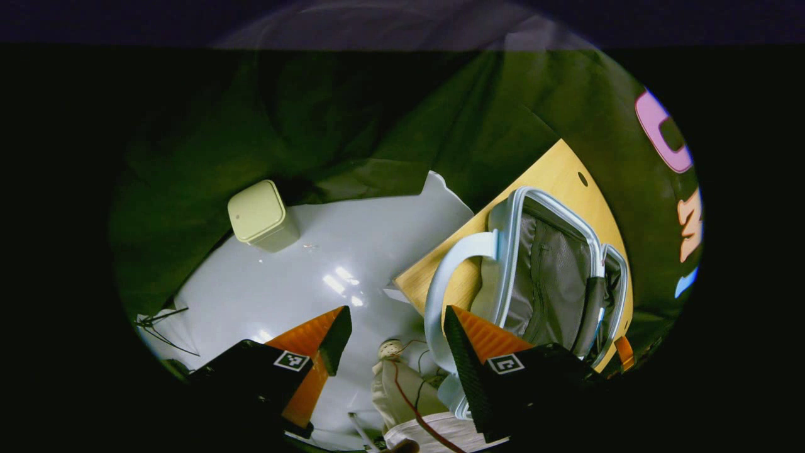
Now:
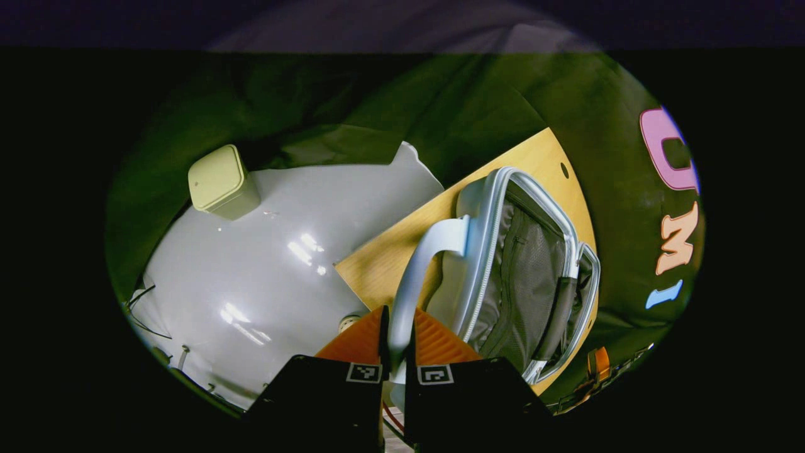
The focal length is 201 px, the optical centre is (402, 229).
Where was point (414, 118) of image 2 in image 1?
[437, 146]
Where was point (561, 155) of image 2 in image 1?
[577, 164]
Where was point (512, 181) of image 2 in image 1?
[528, 197]
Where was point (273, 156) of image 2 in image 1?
[309, 192]
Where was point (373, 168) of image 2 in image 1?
[404, 199]
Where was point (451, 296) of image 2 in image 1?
[490, 297]
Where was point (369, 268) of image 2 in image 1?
[417, 285]
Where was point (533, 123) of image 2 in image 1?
[547, 137]
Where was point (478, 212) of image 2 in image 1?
[504, 225]
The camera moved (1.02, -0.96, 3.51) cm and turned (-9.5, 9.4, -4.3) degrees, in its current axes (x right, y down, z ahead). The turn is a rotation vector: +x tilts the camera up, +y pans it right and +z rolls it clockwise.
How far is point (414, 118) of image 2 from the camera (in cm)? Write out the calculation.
In image 1: (437, 146)
Lens distortion: too large to triangulate
Depth ~ 76.5 cm
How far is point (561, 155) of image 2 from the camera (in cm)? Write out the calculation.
In image 1: (577, 164)
Lens distortion: too large to triangulate
Depth ~ 47.5 cm
